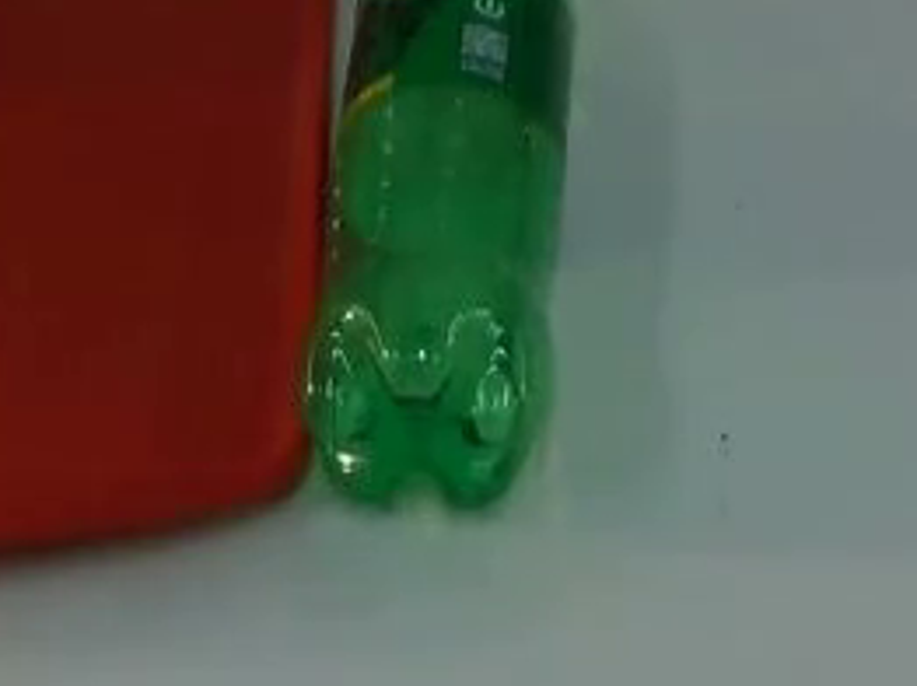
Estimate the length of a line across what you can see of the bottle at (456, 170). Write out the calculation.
Actual size ≈ 5.6 cm
Edge pixels: (337, 155), (560, 183)
Size in pixels = √((560 - 337)² + (183 - 155)²) = 225 px
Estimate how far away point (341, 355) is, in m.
0.49
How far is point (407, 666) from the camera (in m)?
0.49
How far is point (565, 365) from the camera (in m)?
0.55
